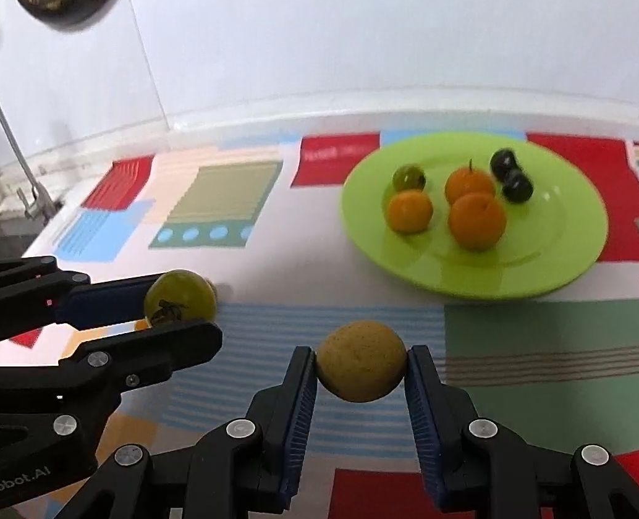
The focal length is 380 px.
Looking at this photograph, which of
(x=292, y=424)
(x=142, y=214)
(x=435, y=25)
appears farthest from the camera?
(x=142, y=214)

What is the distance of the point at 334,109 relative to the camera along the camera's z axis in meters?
0.383

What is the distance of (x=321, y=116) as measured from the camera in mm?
385

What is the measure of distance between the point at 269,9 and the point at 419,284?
0.307m

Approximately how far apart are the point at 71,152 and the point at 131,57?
209 mm

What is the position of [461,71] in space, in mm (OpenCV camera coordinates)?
(139, -191, 331)

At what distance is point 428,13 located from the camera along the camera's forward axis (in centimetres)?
29.7

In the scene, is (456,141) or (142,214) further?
(142,214)

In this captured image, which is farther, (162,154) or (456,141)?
(162,154)

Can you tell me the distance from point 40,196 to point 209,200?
1.022 ft

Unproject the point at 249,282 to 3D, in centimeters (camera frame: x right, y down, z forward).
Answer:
(-5.2, 1.7, 27.8)

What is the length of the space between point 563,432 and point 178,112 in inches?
19.35

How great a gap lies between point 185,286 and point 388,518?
0.137 meters

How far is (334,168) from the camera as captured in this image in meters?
0.367

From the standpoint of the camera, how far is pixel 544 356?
188 millimetres

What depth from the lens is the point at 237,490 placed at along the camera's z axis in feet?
0.214

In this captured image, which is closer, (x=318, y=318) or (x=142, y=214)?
(x=318, y=318)

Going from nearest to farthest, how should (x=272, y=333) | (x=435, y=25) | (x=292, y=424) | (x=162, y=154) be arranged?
1. (x=292, y=424)
2. (x=272, y=333)
3. (x=435, y=25)
4. (x=162, y=154)

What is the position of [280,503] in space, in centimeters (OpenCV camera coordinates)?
(-0.9, 5.1, 6.8)

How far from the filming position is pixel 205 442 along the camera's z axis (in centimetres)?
7.5

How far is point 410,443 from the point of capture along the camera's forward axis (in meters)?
0.172

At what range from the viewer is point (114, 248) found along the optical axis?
347mm

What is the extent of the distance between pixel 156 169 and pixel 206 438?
433 millimetres
